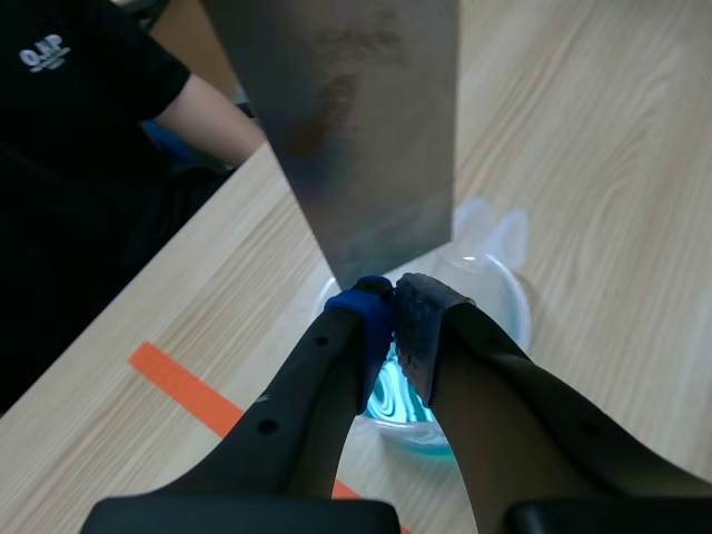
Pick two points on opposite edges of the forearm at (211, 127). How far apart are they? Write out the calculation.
True span ≈ 8.6 cm
Opposite edges: (195, 147), (232, 104)
Apparent span = √((232 - 195)² + (147 - 104)²) = 57 px
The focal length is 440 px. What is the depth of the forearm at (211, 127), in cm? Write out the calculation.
Depth = focal length × true span / apparent span = 440 × 8.6 / 57 = 66.4 cm
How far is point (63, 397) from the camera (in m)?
0.324
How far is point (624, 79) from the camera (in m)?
0.367
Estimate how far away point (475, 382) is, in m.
0.088
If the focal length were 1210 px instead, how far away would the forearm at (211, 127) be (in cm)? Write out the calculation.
Depth = focal length × true span / apparent span = 1210 × 8.6 / 57 = 182.6 cm
